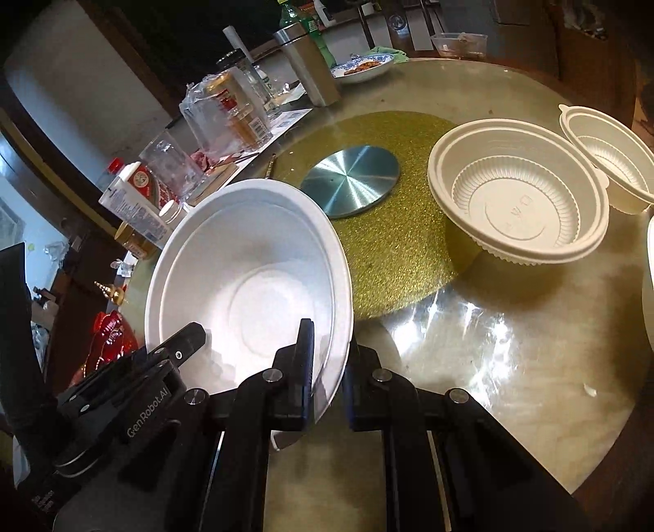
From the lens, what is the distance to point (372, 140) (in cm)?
29.3

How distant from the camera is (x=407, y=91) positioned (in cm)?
37.8

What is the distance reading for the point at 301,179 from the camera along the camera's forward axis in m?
0.307

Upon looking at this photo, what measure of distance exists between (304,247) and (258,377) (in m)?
0.083

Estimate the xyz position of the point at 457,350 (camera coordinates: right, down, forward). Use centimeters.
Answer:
(9.8, 6.1, 16.1)

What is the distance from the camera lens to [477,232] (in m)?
0.117

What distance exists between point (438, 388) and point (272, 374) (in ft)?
0.438

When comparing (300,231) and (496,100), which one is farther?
(496,100)

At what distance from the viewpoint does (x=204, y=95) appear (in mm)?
346

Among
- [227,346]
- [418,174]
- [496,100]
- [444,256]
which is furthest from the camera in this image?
[496,100]

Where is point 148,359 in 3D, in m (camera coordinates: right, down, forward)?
(-0.099, 0.052, 0.109)

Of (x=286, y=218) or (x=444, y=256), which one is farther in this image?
(x=444, y=256)

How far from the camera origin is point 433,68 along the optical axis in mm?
407

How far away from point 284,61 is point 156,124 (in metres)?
0.869

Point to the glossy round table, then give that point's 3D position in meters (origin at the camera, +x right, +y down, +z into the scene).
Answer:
[470, 327], at (0.111, 0.046, 0.164)

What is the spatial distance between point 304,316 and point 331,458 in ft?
0.390

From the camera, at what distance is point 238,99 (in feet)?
1.188

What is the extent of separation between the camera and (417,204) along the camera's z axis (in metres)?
0.214
